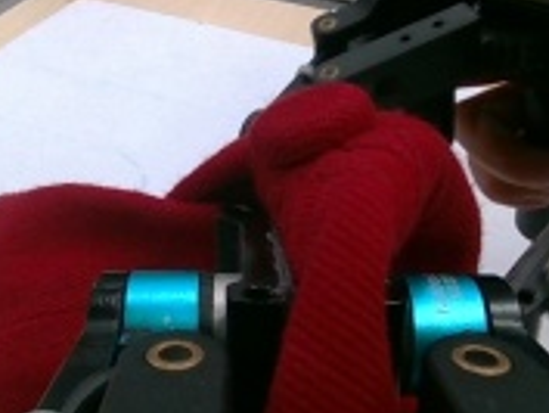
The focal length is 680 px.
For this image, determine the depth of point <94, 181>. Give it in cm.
Its depth is about 42.8 cm.
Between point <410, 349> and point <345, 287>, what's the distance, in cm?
About 1.3 cm, straight-line.
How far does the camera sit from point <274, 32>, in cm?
Around 60.0 cm.
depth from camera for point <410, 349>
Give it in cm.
I'd say 8.4 cm.
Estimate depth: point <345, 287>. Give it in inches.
The depth is 3.1 in.
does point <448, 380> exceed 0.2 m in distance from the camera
no
